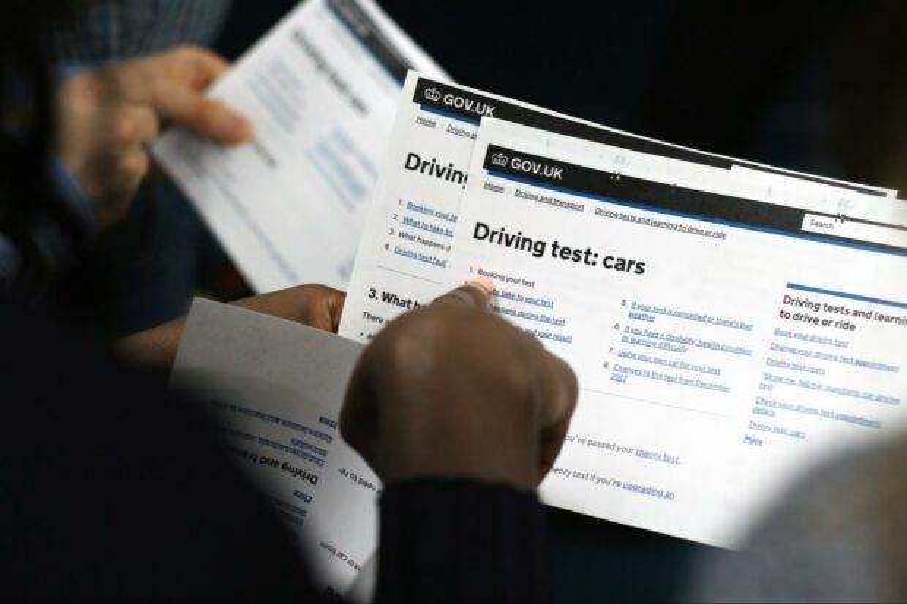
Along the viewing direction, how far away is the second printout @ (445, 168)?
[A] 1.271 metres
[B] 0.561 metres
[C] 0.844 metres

[C] 0.844 metres

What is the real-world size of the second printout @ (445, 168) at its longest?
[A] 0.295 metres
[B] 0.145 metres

[A] 0.295 metres

